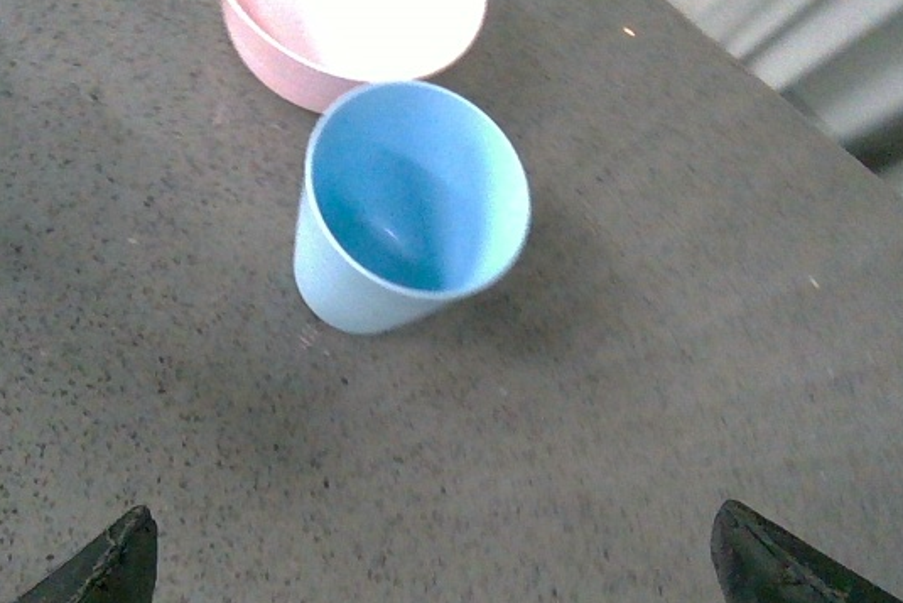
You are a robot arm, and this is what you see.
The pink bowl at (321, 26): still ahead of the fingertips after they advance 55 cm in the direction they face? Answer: No.
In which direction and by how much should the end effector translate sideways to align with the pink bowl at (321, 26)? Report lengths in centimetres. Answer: The left-right offset of the pink bowl at (321, 26) with respect to the end effector is 3.5 cm left.
